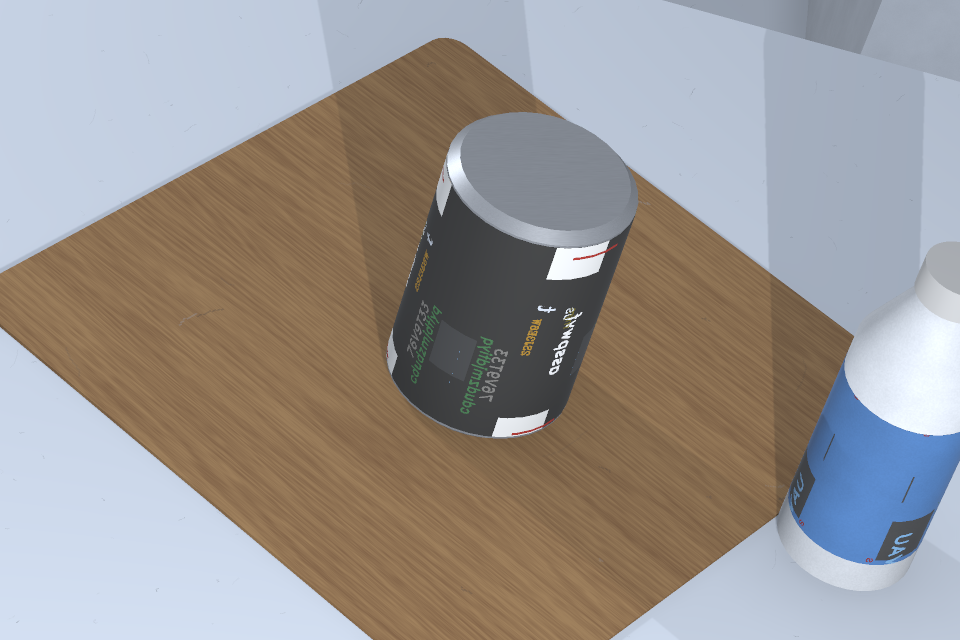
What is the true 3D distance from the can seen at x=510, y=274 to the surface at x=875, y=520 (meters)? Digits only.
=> 0.17
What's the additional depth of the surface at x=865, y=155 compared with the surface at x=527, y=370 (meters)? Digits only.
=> 0.22
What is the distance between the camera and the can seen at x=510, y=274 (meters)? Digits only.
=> 1.38
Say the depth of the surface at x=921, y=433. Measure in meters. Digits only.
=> 1.38
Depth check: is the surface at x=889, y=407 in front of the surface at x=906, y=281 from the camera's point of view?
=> yep
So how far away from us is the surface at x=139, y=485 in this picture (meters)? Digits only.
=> 1.38
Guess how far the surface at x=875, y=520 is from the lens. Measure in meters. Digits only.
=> 1.41
